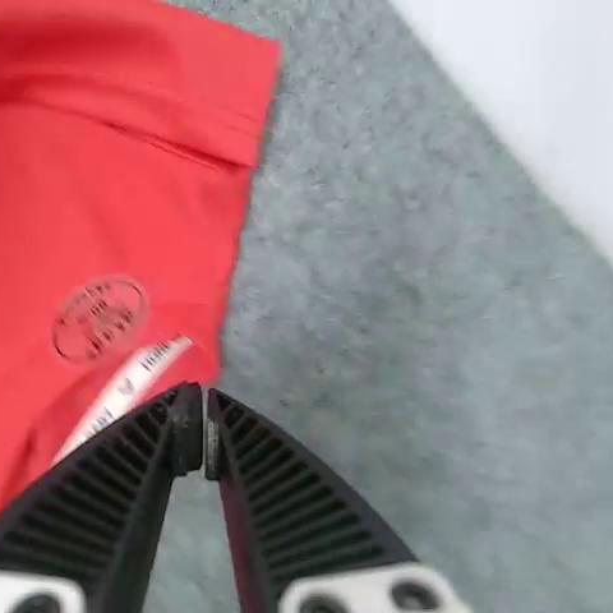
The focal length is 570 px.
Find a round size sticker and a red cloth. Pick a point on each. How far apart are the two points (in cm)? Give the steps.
Round size sticker: at (102, 313), depth ≈ 19.5 cm
Red cloth: at (37, 162), depth ≈ 19.6 cm
Difference across the image ≈ 5.6 cm
Depth difference = 19.6 − 19.5 = 0.1 cm
Total distance = √(difference across the image² + depth difference²) = √(5.6² + 0.1²) = 5.6 cm
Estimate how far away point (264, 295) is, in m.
0.226
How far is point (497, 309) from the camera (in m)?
0.266
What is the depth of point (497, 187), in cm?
27.5
